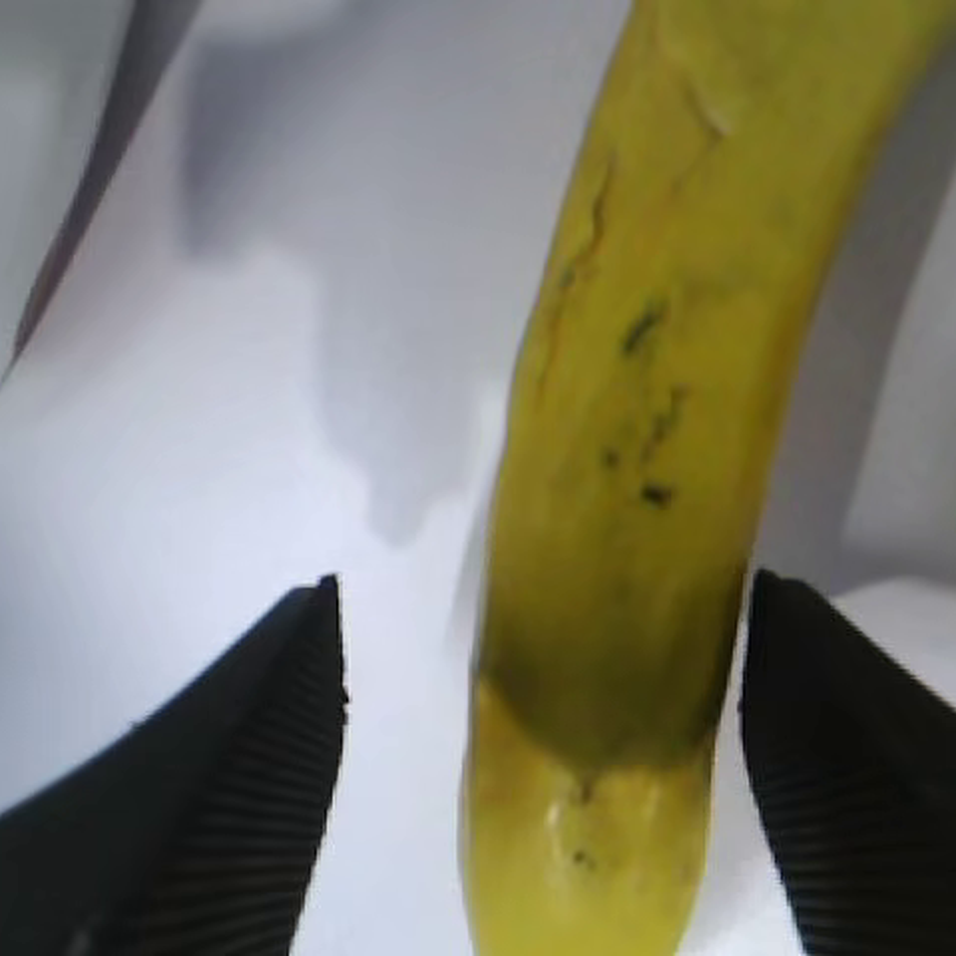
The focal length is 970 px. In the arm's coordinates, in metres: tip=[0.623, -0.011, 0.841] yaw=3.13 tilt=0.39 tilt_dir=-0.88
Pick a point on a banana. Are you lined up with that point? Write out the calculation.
Banana: at (739, 118)
Where the gripper would land: (538, 646)
Gap right in the picture ≈ 0.022 m
Gap up in the picture ≈ 0.060 m
Picture right, in the arm's axes = (cos(yaw), sin(yaw)) = (cos(3.13), sin(3.13)) = (-1.000, 0.012)
Picture up, in the arm's axes = (-sin(yaw), cos(yaw)) = (-0.012, -1.000)
Move = gap right · picture right + gap up · picture up = 0.022 · (-1.000, 0.012) + 0.060 · (-0.012, -1.000) = (-0.023, -0.060) m
New position = tip + move = (0.623, -0.011) + (-0.023, -0.060) = (0.600, -0.071) m
Length of the move = √((-0.023)² + (-0.060)²) = 0.064 m
Lined up (within 0.02 m)? 0.064 ≥ 0.02, so no
